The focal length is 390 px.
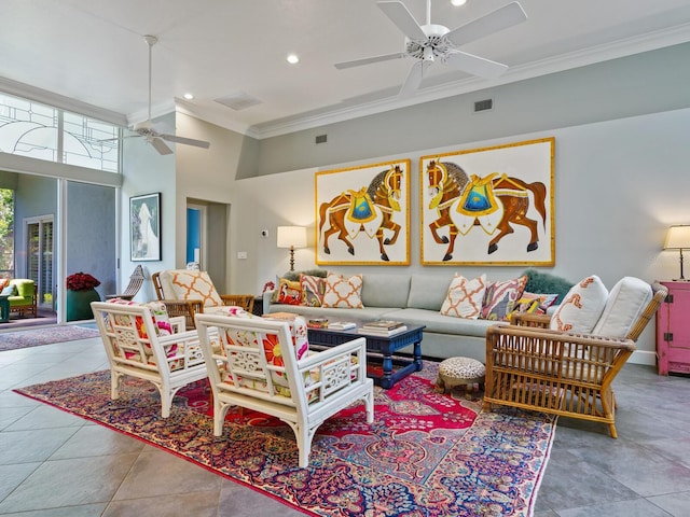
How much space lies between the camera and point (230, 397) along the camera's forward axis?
220 centimetres

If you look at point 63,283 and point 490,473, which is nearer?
point 490,473

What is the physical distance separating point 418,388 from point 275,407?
1.51 m

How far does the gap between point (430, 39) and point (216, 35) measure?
260 cm

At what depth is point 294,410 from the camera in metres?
1.98

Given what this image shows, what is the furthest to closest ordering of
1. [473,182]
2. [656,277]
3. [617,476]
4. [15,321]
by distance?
[15,321], [473,182], [656,277], [617,476]

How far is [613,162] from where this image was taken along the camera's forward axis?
4121 mm

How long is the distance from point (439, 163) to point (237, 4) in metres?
2.88

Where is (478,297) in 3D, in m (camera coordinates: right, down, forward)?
(1.41, 0.42, 4.17)

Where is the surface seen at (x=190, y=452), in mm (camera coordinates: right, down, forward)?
(-826, 1040, 2100)

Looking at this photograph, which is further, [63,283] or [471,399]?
[63,283]

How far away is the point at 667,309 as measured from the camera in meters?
3.58

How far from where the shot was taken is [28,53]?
4621 mm

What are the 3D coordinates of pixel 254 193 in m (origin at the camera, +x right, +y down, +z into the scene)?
(-1.56, -1.13, 6.81)

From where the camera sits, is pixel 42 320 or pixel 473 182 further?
pixel 42 320

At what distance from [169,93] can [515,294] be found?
542cm

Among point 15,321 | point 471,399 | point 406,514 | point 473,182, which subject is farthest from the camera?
point 15,321

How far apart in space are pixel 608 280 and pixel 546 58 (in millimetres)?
2656

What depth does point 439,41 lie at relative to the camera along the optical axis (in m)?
2.78

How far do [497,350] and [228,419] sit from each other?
5.92ft

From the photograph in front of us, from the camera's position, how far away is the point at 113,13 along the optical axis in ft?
12.6

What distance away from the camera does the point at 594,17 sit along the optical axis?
3840 mm

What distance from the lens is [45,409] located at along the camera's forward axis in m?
2.76
